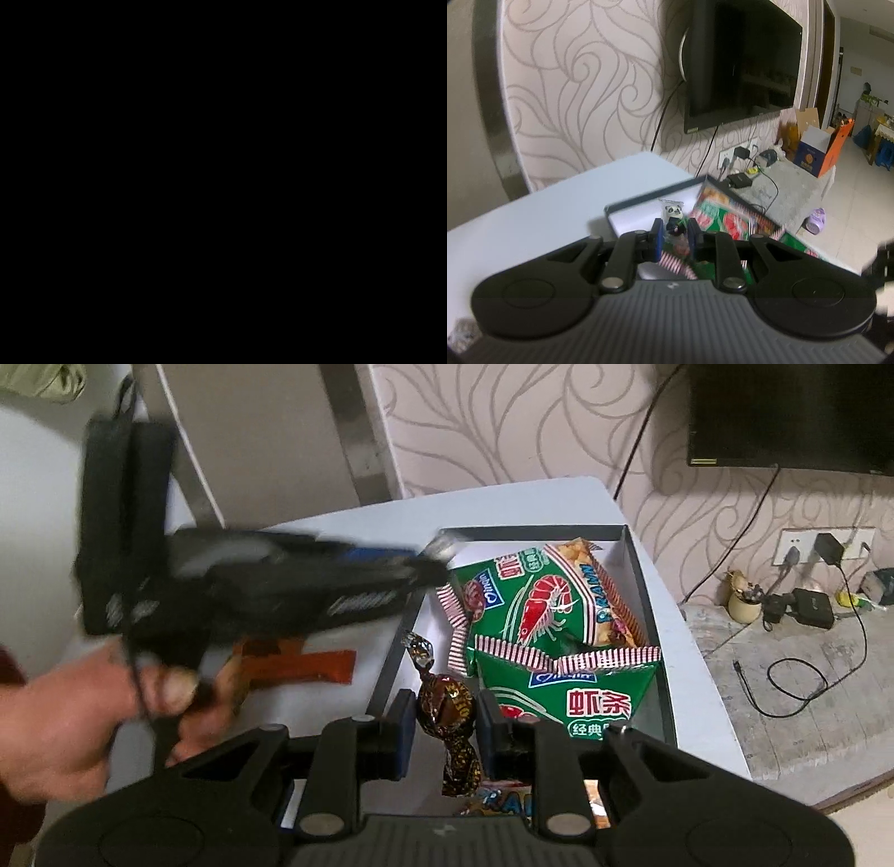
Of the TV at 743,56 and the small panda snack packet at 674,217, the one farther from the camera is the TV.
Between pixel 694,147 and the dark-rimmed tray at 653,196, the lens is nearest to the dark-rimmed tray at 653,196.
Pixel 828,178 has a depth from the camera of 118.0 centimeters.
The direct distance between the dark-rimmed tray at 653,196 and the small panda snack packet at 674,217 works out to 13.8 centimeters.
The distance from the camera to pixel 845,188 exceeds that to pixel 559,267 by 174.8 centimeters.
Of pixel 673,115 and pixel 632,185, the one in front from the camera's view is pixel 632,185.
The camera is separated from pixel 533,52 by 31.5 centimeters.
